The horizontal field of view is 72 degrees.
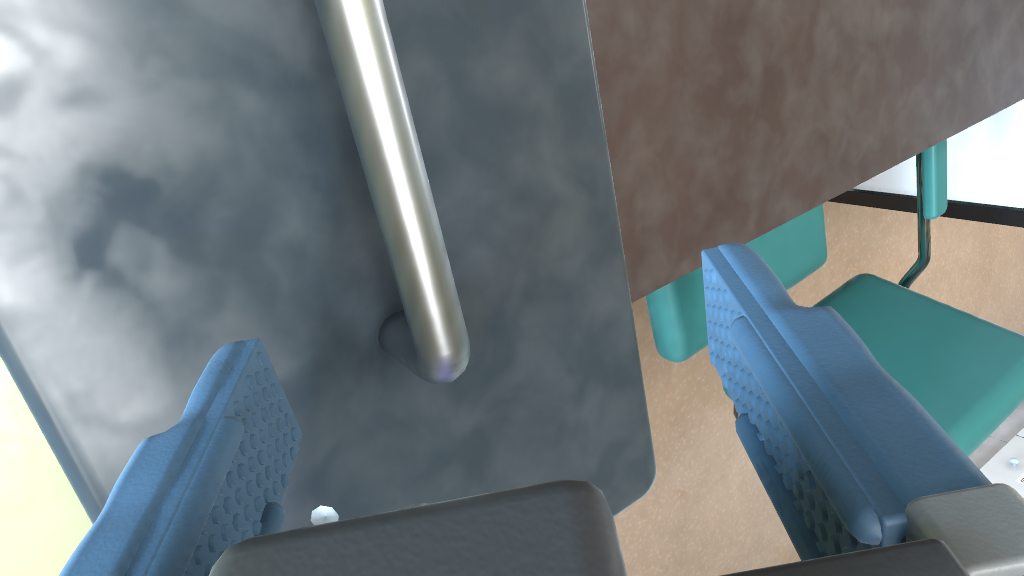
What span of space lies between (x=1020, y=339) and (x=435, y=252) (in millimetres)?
1175

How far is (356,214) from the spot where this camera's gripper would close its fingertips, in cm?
19.0

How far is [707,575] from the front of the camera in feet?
7.43

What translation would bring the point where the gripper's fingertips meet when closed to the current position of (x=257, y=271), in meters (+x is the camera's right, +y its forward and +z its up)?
(-0.106, 0.152, 0.020)

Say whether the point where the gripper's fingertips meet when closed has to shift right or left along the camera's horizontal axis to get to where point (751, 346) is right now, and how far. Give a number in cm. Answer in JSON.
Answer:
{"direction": "right", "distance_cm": 4.4}

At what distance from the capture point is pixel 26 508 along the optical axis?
1.537 ft

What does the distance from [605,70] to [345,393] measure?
488 millimetres

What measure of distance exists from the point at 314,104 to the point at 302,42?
2.5cm

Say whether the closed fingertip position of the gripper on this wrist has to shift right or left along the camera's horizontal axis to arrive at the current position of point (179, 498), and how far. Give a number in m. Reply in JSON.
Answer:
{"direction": "left", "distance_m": 0.047}

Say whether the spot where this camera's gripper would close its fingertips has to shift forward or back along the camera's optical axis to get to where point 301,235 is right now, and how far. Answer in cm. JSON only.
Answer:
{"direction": "forward", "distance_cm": 16.0}

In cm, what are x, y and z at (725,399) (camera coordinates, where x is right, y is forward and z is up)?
(63.4, 211.3, -33.1)

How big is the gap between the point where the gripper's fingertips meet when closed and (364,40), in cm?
14.6

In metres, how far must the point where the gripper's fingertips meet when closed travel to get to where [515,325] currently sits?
0.24

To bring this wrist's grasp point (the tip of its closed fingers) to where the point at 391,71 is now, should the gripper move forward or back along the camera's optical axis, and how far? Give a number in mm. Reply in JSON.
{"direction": "forward", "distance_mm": 103}

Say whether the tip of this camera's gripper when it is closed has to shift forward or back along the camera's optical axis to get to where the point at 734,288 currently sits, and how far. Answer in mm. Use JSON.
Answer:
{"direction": "back", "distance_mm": 25}

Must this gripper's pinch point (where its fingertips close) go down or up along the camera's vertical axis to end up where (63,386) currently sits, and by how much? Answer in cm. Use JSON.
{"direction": "down", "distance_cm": 2.6}

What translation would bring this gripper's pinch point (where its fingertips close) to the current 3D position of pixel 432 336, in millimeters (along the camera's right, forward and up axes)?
(-29, 139, -7)

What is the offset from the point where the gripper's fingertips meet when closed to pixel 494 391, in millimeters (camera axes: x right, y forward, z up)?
(-5, 239, -45)

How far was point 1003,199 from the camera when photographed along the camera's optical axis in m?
1.48

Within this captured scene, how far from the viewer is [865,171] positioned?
39.54 inches
